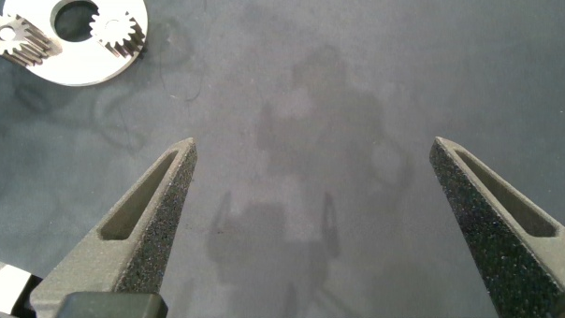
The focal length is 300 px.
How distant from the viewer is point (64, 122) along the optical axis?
0.31m

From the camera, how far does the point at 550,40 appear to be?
362mm

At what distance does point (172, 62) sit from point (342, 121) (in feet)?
0.63

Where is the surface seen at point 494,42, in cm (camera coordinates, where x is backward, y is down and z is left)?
(-35.6, -13.8, -25.1)

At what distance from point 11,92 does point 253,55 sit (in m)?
0.24

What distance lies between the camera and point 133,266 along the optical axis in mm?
73

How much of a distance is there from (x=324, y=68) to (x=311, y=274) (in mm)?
220

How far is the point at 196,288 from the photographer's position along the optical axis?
29.7cm

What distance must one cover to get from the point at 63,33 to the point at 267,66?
21.5 cm

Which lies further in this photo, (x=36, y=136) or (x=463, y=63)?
(x=463, y=63)

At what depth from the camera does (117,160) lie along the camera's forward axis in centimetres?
30.6

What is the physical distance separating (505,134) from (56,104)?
48.7 centimetres

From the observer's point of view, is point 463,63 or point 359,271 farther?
point 463,63

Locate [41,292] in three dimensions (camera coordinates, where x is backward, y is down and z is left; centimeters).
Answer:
(-6.4, 2.8, 5.1)

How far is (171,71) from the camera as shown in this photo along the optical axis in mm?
322

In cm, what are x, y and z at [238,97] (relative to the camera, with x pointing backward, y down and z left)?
(-32.4, -6.5, 4.7)

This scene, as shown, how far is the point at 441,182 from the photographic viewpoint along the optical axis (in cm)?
11.5

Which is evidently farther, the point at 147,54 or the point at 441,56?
the point at 441,56

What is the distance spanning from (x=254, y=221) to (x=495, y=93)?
0.31 metres

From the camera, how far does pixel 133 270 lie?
2.86 inches

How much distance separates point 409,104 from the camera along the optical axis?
0.34m
